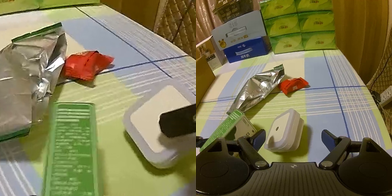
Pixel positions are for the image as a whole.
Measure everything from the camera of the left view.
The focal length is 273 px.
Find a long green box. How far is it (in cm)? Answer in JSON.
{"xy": [72, 166], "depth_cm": 14.2}
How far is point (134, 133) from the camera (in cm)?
22.3
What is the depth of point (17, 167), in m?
0.217
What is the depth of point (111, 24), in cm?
45.3
